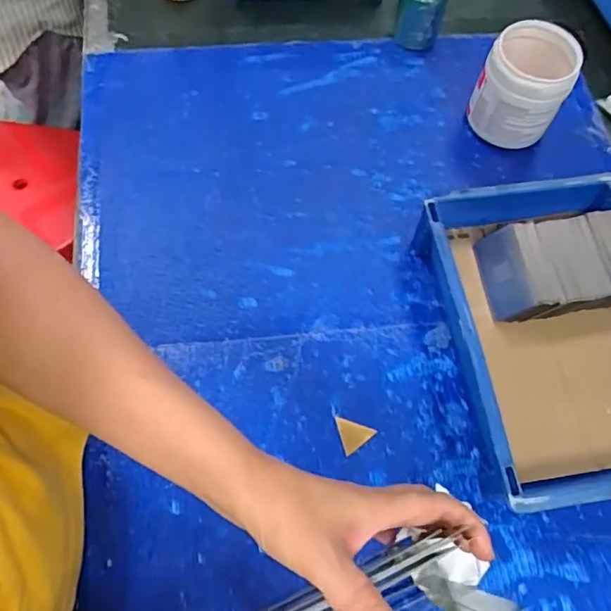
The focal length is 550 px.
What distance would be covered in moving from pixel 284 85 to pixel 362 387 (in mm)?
403

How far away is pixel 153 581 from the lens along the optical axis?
1.530 ft

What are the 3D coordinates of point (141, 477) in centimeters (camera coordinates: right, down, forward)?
(-14.7, 15.5, 49.3)

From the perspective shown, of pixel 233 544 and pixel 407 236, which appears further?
pixel 407 236

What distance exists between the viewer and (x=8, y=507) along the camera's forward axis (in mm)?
336

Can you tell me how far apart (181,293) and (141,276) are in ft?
0.16

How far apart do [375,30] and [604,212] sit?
1.298 feet

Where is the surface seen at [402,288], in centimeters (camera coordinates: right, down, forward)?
(10.4, -1.8, 58.4)

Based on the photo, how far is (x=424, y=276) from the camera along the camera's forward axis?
591 millimetres

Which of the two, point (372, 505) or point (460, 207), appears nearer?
point (372, 505)

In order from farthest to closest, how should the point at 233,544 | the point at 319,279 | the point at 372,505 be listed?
the point at 319,279, the point at 233,544, the point at 372,505

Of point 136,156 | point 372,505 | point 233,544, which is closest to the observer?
point 372,505

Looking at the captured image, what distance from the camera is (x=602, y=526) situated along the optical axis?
488 mm

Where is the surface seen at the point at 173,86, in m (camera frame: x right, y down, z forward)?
(-0.165, -0.274, 0.686)

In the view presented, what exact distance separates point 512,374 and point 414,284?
133 mm

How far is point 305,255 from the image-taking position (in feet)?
1.94

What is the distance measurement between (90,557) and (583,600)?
0.42m

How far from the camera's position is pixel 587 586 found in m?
0.47

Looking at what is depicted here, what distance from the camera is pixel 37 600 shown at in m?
0.34

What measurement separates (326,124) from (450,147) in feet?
0.50

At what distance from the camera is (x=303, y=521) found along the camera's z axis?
0.29 m

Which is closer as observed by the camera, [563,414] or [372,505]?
[372,505]

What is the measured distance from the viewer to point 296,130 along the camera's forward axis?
0.67m
